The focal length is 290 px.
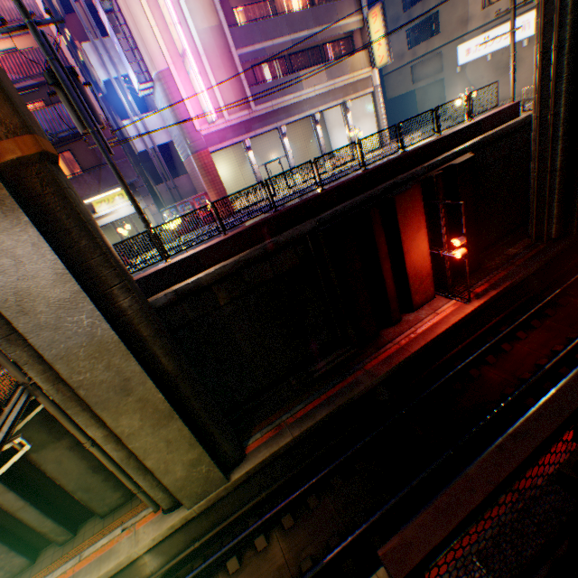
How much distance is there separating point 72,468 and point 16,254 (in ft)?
25.3

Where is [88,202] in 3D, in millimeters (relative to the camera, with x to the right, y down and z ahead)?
(-11929, -5143, 17234)

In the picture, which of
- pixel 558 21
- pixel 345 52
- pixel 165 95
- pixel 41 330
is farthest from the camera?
pixel 345 52

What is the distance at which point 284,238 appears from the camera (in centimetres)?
1116

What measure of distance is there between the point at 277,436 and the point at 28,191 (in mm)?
10439

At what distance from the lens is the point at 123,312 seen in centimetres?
751

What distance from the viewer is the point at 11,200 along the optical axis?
5.71 m

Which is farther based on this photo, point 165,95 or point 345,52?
point 345,52

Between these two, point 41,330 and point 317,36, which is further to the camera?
point 317,36

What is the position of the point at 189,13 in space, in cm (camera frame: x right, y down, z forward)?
(-571, -1578, 1653)

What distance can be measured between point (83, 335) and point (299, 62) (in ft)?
77.0

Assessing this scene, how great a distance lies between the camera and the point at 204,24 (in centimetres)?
1698

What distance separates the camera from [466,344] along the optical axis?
1330 cm

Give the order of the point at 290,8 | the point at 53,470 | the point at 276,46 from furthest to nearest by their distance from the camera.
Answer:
1. the point at 290,8
2. the point at 276,46
3. the point at 53,470

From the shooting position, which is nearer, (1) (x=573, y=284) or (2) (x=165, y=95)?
(1) (x=573, y=284)

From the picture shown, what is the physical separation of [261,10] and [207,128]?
9028mm

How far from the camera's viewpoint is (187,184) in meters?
23.5

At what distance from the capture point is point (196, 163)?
1925cm

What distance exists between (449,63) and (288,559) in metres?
36.9

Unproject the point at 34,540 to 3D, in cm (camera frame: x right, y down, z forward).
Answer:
(-887, 877, 1008)

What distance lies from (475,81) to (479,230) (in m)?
18.4

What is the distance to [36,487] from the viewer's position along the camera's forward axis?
960 centimetres

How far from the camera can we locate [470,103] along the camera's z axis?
561 inches
